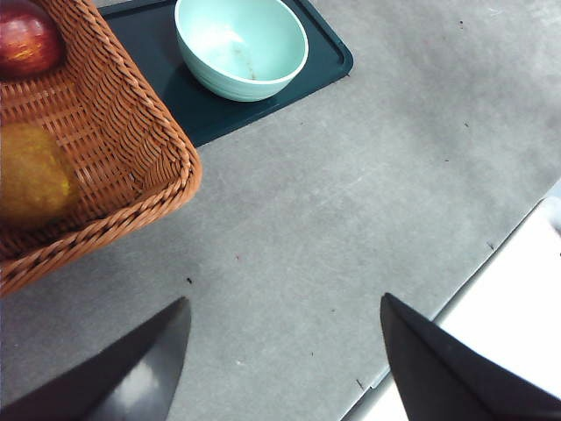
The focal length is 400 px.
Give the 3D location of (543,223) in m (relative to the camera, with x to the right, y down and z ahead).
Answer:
(0.305, 0.014, 0.477)

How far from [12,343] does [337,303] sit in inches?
9.29

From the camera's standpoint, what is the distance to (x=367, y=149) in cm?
42.7

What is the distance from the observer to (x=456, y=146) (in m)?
0.478

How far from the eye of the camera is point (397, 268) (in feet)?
1.242

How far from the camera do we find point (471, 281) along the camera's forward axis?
405mm

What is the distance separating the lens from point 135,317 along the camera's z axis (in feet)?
0.933

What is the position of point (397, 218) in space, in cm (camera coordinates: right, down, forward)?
(11.2, 0.8, 40.3)

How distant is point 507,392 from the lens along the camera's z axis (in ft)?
0.234

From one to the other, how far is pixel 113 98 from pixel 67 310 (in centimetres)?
15.7

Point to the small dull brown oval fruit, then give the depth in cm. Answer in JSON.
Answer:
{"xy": [31, 174], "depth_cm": 24.3}

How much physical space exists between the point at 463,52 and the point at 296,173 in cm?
35.3

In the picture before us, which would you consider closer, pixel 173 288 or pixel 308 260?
pixel 173 288

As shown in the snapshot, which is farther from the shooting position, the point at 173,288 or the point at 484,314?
the point at 484,314

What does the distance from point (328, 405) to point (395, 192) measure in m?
0.217

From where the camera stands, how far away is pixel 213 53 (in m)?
0.401

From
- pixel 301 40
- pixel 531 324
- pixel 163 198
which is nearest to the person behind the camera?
pixel 163 198

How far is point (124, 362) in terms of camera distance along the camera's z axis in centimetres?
8.4
